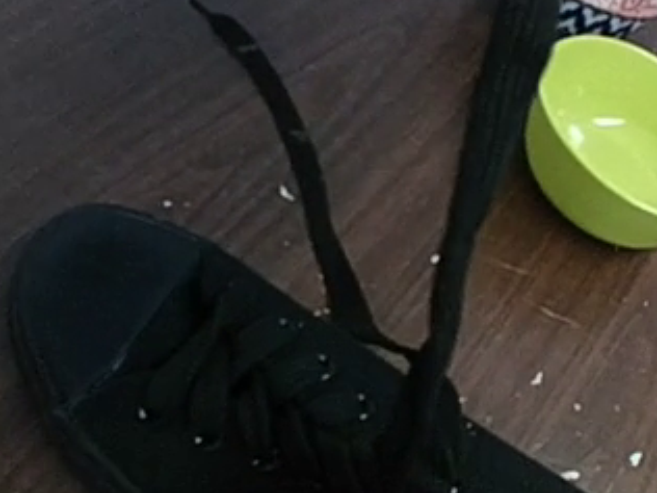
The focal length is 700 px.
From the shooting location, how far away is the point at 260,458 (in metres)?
0.18

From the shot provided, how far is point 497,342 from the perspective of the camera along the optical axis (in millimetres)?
272

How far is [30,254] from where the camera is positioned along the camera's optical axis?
0.21 meters

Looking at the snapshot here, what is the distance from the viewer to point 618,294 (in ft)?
0.98

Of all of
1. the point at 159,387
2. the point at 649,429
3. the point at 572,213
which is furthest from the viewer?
the point at 572,213

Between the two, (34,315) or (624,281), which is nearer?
(34,315)

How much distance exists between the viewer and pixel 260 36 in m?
0.34

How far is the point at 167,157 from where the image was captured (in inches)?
11.19

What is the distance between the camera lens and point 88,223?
21.4cm

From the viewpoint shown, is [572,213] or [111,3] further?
[111,3]

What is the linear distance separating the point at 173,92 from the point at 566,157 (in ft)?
0.57

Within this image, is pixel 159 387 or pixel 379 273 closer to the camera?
pixel 159 387

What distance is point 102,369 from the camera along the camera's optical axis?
0.19 m

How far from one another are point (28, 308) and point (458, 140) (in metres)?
0.21

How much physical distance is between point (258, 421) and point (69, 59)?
0.665 ft

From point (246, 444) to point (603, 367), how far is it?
0.542 feet

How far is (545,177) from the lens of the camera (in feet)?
0.98

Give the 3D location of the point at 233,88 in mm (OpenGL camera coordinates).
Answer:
(-44, 72, -313)

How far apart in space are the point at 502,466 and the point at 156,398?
0.10m

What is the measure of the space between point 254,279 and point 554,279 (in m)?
0.14

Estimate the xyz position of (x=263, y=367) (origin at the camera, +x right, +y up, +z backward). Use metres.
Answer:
(-0.018, -0.033, -0.192)

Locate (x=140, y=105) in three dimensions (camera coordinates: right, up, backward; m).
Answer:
(-0.083, 0.061, -0.296)

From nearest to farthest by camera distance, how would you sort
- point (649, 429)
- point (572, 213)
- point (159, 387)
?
point (159, 387) → point (649, 429) → point (572, 213)
